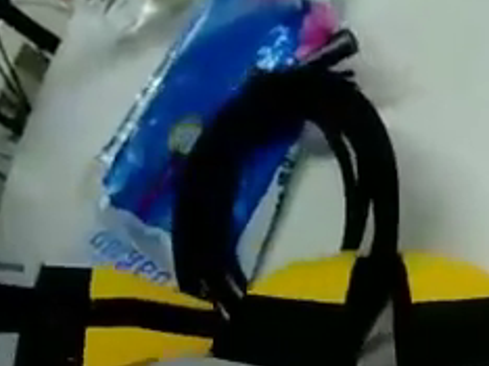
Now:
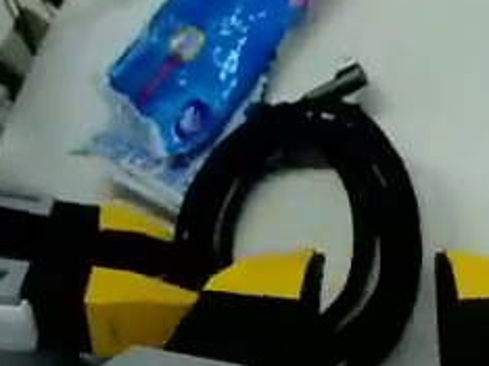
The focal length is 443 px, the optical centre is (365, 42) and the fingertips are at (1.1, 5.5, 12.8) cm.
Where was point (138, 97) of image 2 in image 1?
[136, 207]
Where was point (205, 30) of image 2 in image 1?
[203, 117]
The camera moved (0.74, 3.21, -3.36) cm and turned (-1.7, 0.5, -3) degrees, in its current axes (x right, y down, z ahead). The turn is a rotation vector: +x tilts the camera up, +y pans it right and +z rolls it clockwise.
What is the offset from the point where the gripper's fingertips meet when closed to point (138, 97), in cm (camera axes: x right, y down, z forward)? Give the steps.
In image 1: (136, 207)
Lens distortion: too large to triangulate
Depth ≈ 20.7 cm
Right of the camera ≈ -11.7 cm
Down from the camera ≈ 2.8 cm
From the fingertips = (right, down, depth) − fingertips = (-11.7, 2.8, 20.7) − (1.1, 5.5, 12.8) = (-12.8, -2.7, 7.9) cm
Between the fingers? no
